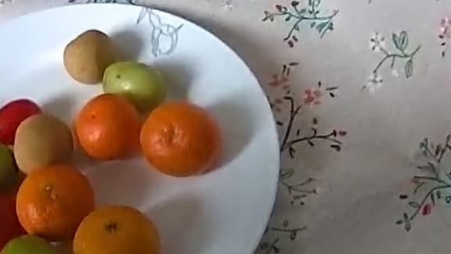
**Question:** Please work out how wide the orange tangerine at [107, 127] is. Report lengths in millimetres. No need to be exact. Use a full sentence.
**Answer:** The breadth of the orange tangerine at [107, 127] is about 30 mm.

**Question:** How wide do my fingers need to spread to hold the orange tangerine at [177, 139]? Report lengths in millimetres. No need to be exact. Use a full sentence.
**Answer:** A gripper closing on the orange tangerine at [177, 139] needs an opening of about 35 mm.

